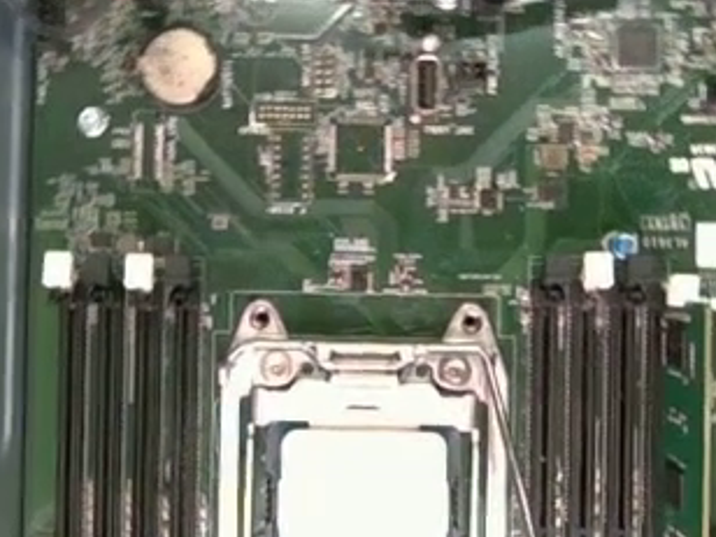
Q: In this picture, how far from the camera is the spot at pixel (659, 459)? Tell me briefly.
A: It's roughly 9.5 inches from the lens.
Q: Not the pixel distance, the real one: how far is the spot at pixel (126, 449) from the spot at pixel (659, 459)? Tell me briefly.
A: About 5.5 inches apart.
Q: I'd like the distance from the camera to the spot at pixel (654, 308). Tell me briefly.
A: Approximately 9.5 inches.
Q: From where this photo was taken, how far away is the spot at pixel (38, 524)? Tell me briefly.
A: The depth is 9.7 inches.
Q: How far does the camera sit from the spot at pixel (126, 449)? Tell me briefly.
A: It's roughly 9.7 inches from the lens.
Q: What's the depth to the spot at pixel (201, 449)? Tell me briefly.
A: 9.7 inches or so.
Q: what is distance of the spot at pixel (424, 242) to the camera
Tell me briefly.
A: It's about 9.7 inches away.
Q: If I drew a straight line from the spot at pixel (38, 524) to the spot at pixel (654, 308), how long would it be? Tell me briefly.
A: approx 6.8 inches
